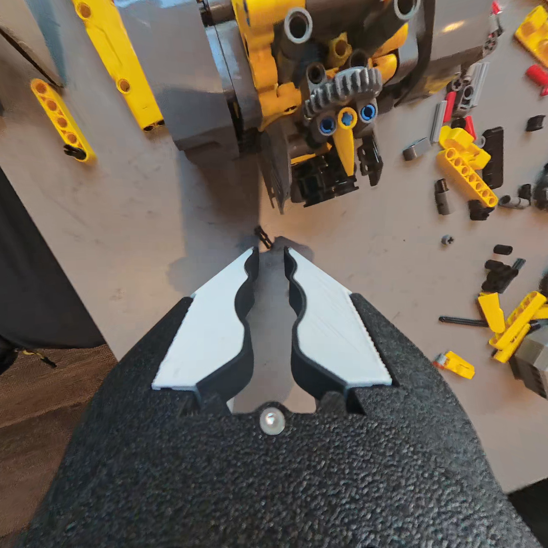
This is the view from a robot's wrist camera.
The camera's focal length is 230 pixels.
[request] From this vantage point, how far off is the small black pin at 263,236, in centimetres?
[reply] About 15.1 cm from the camera.
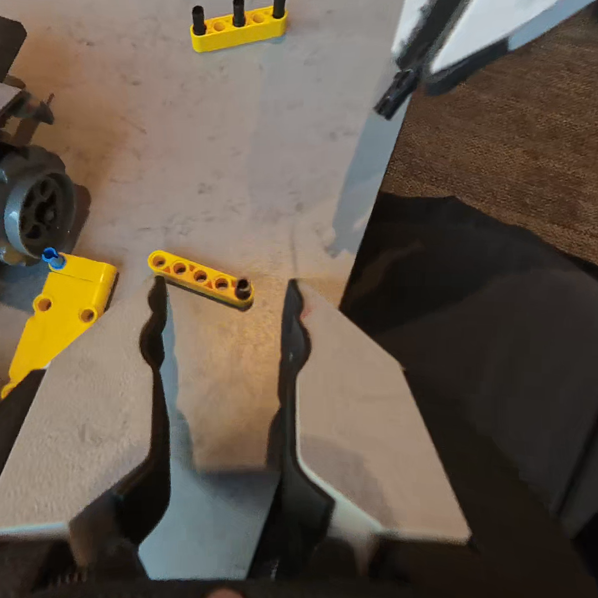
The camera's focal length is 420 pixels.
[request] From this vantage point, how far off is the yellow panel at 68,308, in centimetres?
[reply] About 13.7 cm from the camera.
